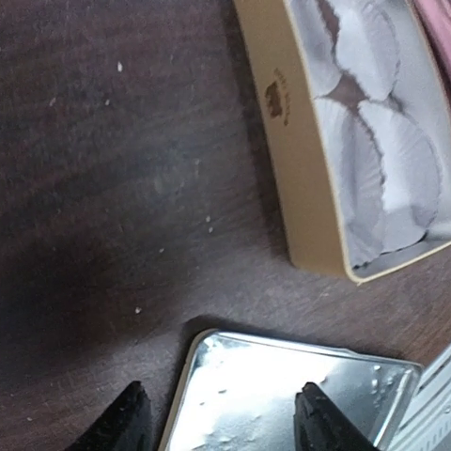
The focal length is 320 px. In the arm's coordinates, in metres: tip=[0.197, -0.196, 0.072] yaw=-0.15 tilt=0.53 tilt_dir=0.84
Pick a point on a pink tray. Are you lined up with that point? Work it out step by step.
Pink tray: at (438, 23)
Going straight down, the gripper lands at: (183, 337)
Offset right in the image ≈ 0.269 m
Offset up in the image ≈ 0.285 m
Image right, in the arm's axes = (cos(yaw), sin(yaw)) = (cos(-0.15), sin(-0.15)) = (0.989, -0.149)
Image up, in the arm's axes = (-sin(yaw), cos(yaw)) = (0.149, 0.989)
Move = offset right × image right + offset up × image up = 0.269 × (0.989, -0.149) + 0.285 × (0.149, 0.989) = (0.309, 0.242) m
New position = tip + move = (0.197, -0.196) + (0.309, 0.242) = (0.506, 0.046) m
Length of the move = √(0.309² + 0.242²) = 0.392 m
Lined up (within 0.02 m)? 0.392 ≥ 0.02, so no
